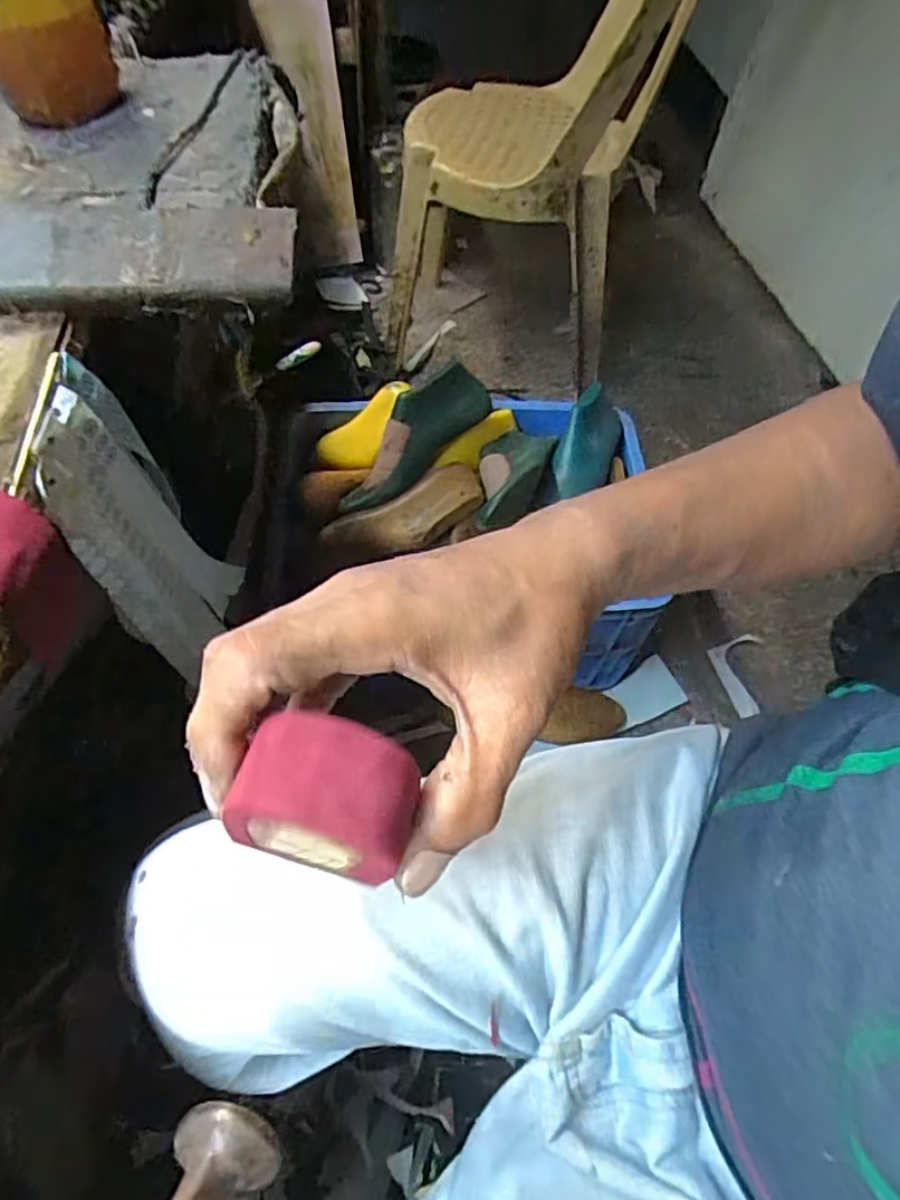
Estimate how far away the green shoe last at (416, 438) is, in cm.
90.5
